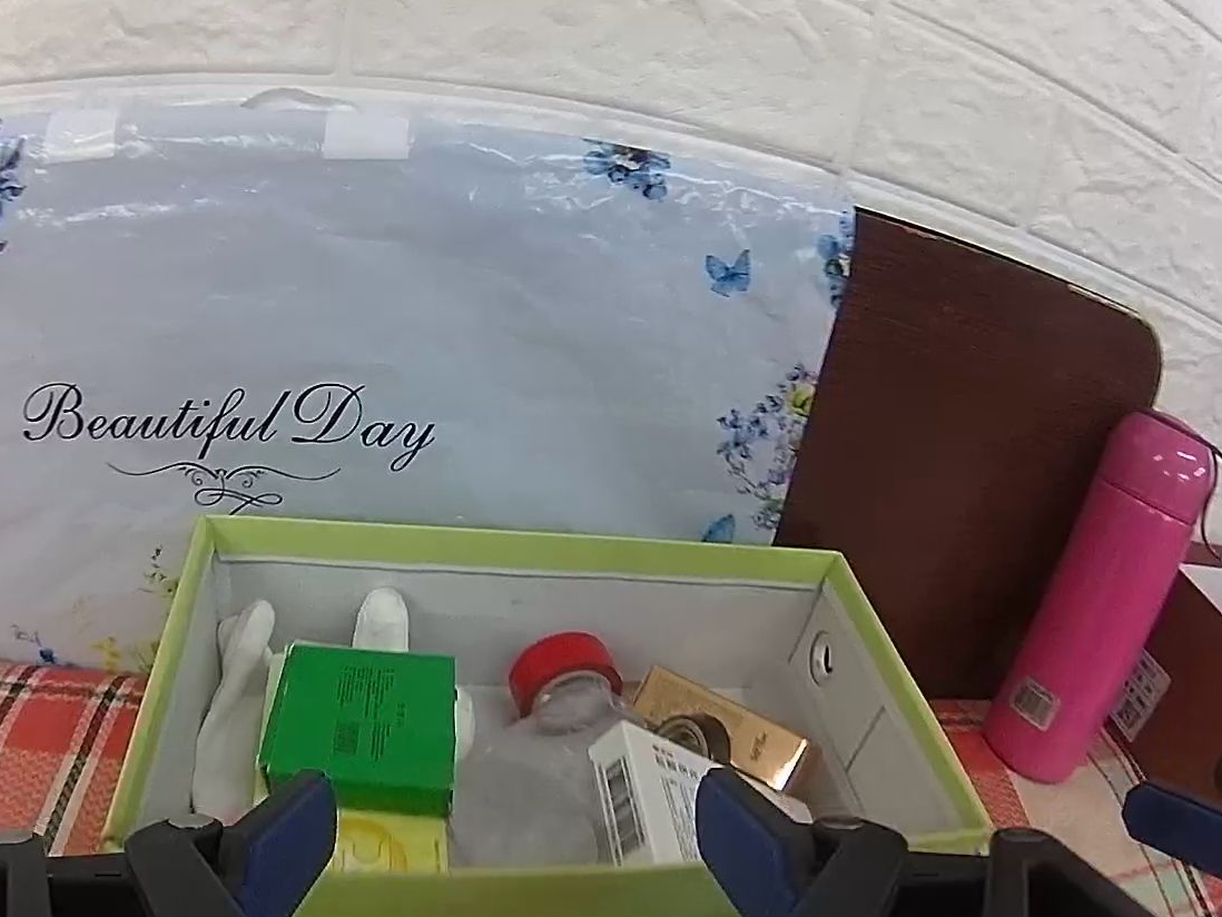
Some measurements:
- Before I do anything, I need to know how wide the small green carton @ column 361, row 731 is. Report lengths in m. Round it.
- about 0.06 m
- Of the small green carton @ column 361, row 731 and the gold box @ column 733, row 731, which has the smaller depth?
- the small green carton
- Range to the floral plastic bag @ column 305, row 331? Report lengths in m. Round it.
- about 0.29 m
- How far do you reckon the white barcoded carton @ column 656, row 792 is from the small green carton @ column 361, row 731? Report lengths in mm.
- about 100 mm
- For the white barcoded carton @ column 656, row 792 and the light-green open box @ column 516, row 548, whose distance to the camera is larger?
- the light-green open box
